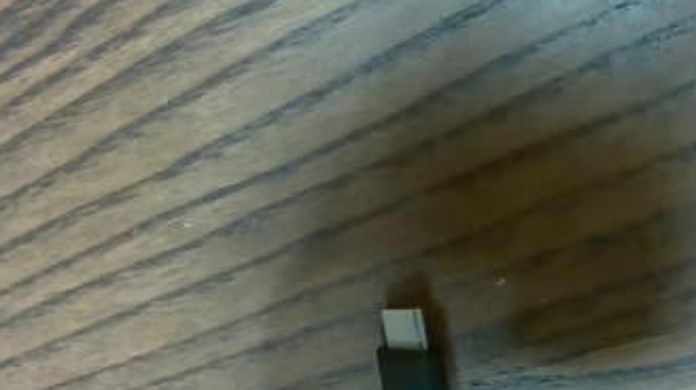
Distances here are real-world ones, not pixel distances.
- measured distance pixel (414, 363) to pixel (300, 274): 26 millimetres
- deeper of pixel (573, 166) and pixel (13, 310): Pixel (13, 310)
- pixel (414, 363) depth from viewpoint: 115 millimetres
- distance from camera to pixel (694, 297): 108 millimetres
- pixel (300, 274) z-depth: 125 millimetres
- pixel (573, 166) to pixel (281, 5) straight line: 56 millimetres
